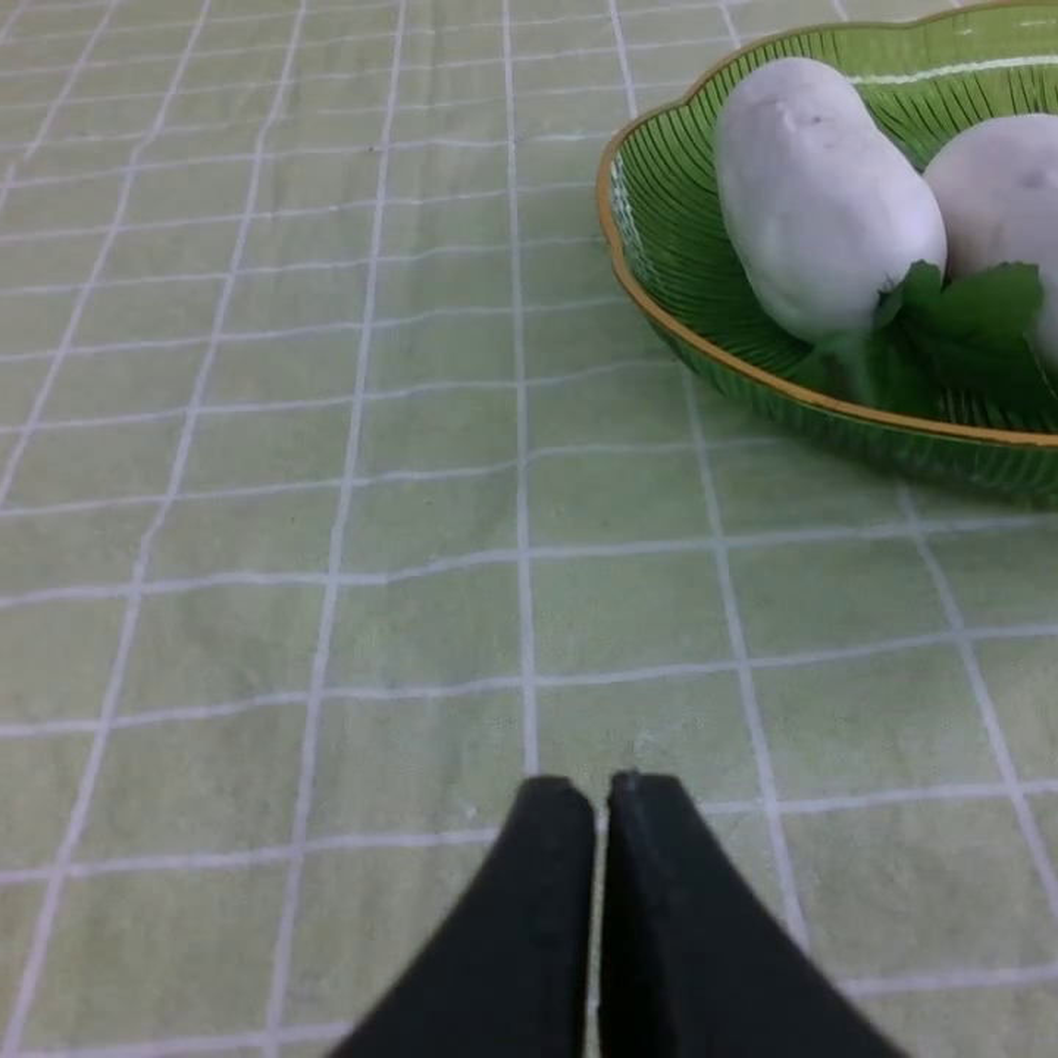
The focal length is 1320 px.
In the image, the cloth located at column 65, row 587 is, relative to the radishes, on the left.
The cloth located at column 65, row 587 is the target; the vertical direction the radishes needs to travel in the image is down.
